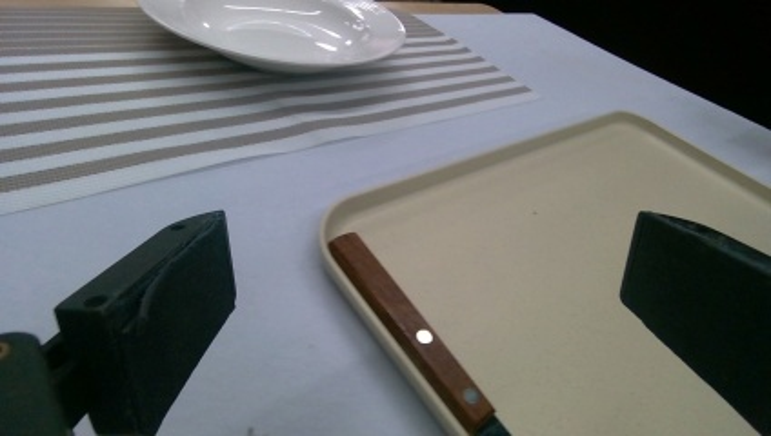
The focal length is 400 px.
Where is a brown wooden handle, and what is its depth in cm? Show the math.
Pixel: (410, 331)
Endpoints: (398, 341), (424, 320)
Span in the image = sqrt((424 - 398)^2 + (341 - 320)^2) = 33 px
Real span ≈ 1.4 cm
Distance = focal length * real span / span in the image = 400 * 1.4 / 33 = 17.0 cm
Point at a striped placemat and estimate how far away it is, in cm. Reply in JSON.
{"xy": [131, 109], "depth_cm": 24.0}
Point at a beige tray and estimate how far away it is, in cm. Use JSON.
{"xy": [497, 235], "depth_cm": 22.8}
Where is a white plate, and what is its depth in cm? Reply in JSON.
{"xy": [282, 35], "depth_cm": 35.5}
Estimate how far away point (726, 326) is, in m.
0.071
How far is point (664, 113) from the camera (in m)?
0.455
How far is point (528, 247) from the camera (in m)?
0.227
